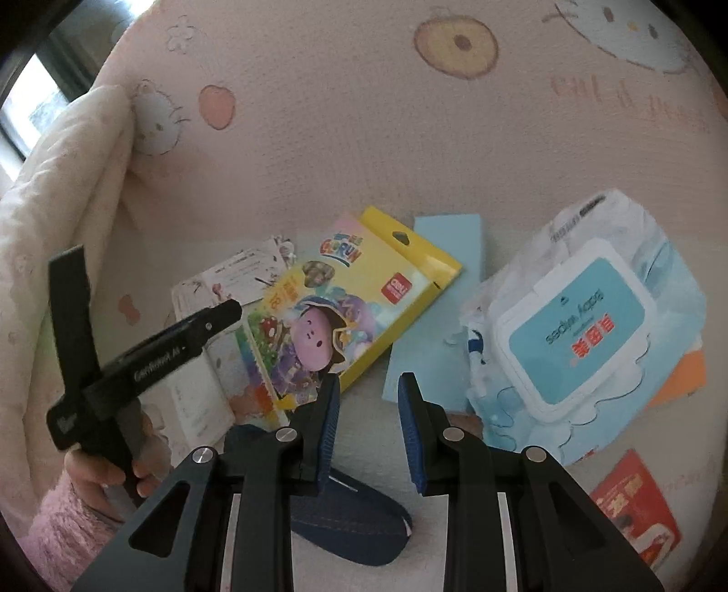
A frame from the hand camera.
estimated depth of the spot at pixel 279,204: 334 millimeters
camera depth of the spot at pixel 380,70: 186 millimeters
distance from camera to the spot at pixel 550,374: 116 millimeters
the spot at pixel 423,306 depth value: 202 millimeters
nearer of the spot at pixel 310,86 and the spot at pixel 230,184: the spot at pixel 310,86
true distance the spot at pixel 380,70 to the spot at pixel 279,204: 210 millimeters
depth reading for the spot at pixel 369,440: 198 millimeters
